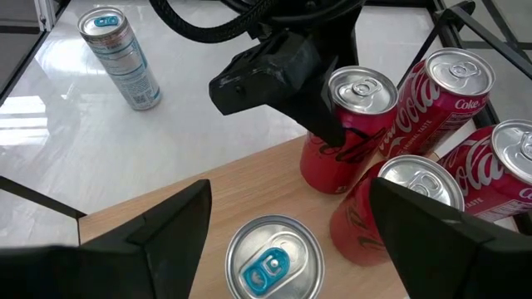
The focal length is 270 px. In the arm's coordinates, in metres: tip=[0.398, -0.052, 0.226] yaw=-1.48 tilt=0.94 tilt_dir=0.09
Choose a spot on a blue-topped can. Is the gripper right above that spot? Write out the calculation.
Blue-topped can: at (274, 258)
Going straight down, the gripper lands at: (283, 229)
Offset right in the image ≈ -0.004 m
Offset up in the image ≈ -0.015 m
Image right, in the arm's axes = (cos(yaw), sin(yaw)) = (cos(-1.48), sin(-1.48)) = (0.091, -0.996)
Image up, in the arm's axes = (-sin(yaw), cos(yaw)) = (0.996, 0.091)
Move = offset right × image right + offset up × image up = -0.004 × (0.091, -0.996) + (-0.015) × (0.996, 0.091) = (-0.015, 0.003) m
New position = tip + move = (0.398, -0.052) + (-0.015, 0.003) = (0.383, -0.049) m
Length of the move = √((-0.015)² + 0.003²) = 0.015 m
Lined up (within 0.02 m)? 0.015 < 0.02, so yes
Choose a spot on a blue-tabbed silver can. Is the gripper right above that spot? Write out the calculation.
Blue-tabbed silver can: at (104, 27)
Going straight down, the gripper lands at: (283, 229)
Offset right in the image ≈ -0.189 m
Offset up in the image ≈ 0.233 m
Image right, in the arm's axes = (cos(yaw), sin(yaw)) = (cos(-1.48), sin(-1.48)) = (0.091, -0.996)
Image up, in the arm's axes = (-sin(yaw), cos(yaw)) = (0.996, 0.091)
Move = offset right × image right + offset up × image up = -0.189 × (0.091, -0.996) + 0.233 × (0.996, 0.091) = (0.215, 0.209) m
New position = tip + move = (0.398, -0.052) + (0.215, 0.209) = (0.613, 0.157) m
Length of the move = √(0.215² + 0.209²) = 0.300 m
Lined up (within 0.02 m)? 0.300 ≥ 0.02, so no
